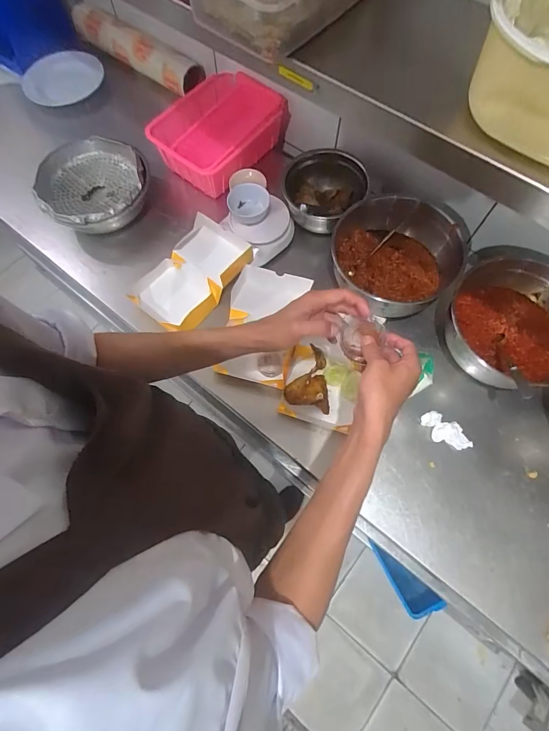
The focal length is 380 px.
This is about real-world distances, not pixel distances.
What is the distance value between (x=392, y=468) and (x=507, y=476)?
218 mm

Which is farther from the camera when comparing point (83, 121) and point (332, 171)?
point (83, 121)

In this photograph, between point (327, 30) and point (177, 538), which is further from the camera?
point (327, 30)

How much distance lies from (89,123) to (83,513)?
4.260 ft

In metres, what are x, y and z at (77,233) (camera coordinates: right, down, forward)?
(-0.470, -0.316, 0.906)

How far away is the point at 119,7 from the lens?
1041 millimetres

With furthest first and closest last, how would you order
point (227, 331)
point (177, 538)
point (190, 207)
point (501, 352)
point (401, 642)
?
1. point (401, 642)
2. point (190, 207)
3. point (501, 352)
4. point (227, 331)
5. point (177, 538)

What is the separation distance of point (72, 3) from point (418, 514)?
5.320ft

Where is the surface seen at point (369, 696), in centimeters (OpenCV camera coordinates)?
(31.0, 108.3, 123.6)

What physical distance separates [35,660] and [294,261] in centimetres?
92.0

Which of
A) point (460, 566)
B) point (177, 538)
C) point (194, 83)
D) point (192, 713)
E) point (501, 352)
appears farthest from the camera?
point (194, 83)

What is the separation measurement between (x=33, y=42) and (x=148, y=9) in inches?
27.62

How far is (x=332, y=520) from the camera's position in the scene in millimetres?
407

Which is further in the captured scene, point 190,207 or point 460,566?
point 190,207

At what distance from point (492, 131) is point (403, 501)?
0.58 m

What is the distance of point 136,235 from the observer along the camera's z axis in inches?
36.90

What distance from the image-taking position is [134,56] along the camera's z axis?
43.34 inches

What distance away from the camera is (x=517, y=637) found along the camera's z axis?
0.63 meters

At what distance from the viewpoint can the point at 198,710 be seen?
0.538 feet

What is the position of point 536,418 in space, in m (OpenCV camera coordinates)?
(0.517, 0.105, 0.747)

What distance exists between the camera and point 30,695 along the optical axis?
5.58 inches

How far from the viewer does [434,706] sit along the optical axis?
4.100ft

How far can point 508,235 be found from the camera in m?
0.84
